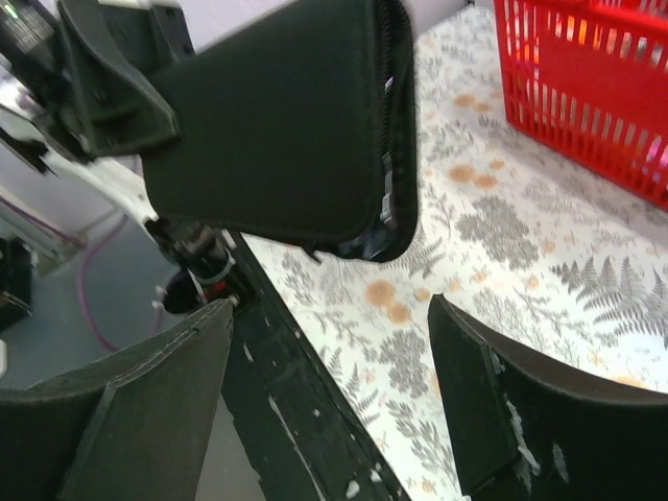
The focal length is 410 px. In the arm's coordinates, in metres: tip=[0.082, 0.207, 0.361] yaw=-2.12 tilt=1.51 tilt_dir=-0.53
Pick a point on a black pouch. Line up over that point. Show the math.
Black pouch: at (293, 151)
Spot straight below the gripper: (427, 469)
Error right in the image ~ -0.006 m
Error up in the image ~ 0.052 m
Image right, in the arm's axes = (cos(yaw), sin(yaw)) = (cos(-2.12), sin(-2.12)) = (-0.522, -0.853)
Image up, in the arm's axes = (-sin(yaw), cos(yaw)) = (0.853, -0.522)
Move = error right * image right + error up * image up = -0.006 * (-0.522, -0.853) + 0.052 * (0.853, -0.522) = (0.047, -0.022) m
Target = tip + move = (0.082, 0.207) + (0.047, -0.022) = (0.129, 0.185) m
Length of the move = sqrt(0.047**2 + (-0.022)**2) = 0.052 m
Lined up already (within 0.02 m)? 0.052 >= 0.02, so no
